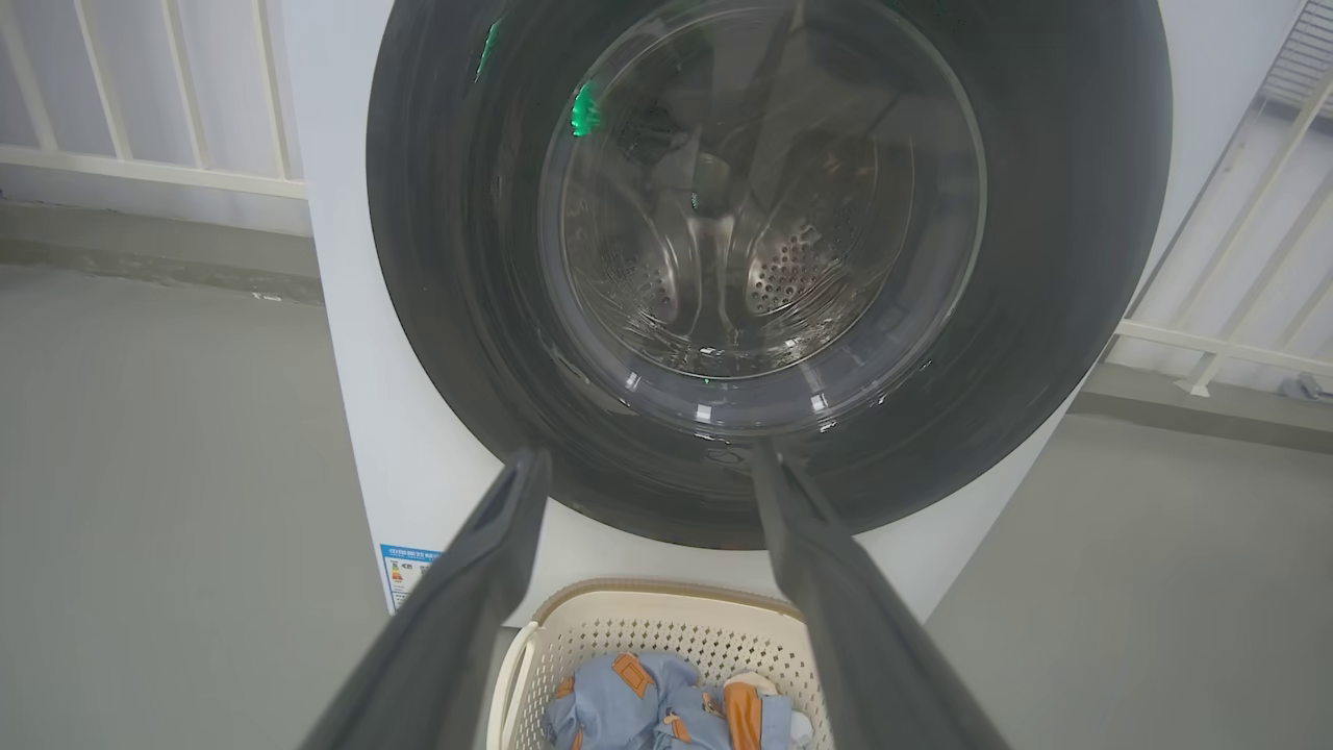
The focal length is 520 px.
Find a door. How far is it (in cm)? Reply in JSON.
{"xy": [437, 260], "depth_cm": 31.4}
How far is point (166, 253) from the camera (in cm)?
105.2
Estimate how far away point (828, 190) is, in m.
0.351
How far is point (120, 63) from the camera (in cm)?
93.3
